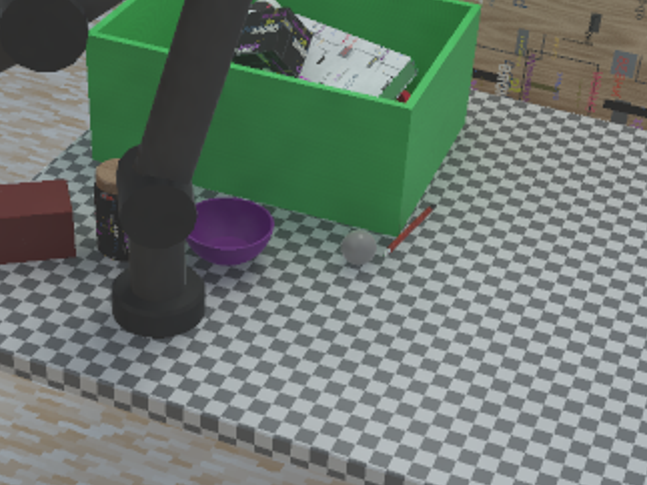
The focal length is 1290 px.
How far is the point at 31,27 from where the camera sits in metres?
1.107

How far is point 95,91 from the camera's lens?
1560 mm

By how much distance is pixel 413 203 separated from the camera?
155.5 centimetres

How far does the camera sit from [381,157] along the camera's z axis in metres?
1.465

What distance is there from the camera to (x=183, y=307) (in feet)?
4.356

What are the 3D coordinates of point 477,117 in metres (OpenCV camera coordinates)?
(0.210, -0.170, 1.765)

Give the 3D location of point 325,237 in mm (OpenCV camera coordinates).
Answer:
(2, -6, 1507)

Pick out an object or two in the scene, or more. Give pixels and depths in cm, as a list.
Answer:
- bowl (231, 231): 149.1 cm
- box (31, 221): 140.6 cm

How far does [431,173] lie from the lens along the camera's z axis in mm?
1615

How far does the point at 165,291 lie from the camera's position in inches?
52.22

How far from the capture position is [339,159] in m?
1.487
